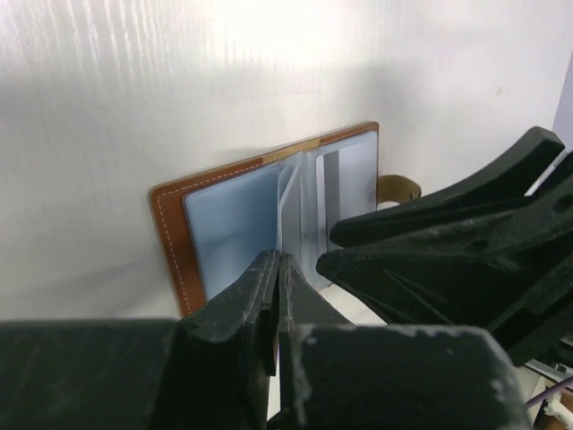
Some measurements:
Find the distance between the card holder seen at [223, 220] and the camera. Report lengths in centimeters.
17.0 centimeters

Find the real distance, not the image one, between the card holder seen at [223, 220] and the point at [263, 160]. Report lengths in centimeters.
3.7 centimeters

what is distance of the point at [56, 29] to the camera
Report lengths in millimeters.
112 millimeters

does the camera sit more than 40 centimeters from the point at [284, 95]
Nope

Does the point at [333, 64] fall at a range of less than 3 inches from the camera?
Nope

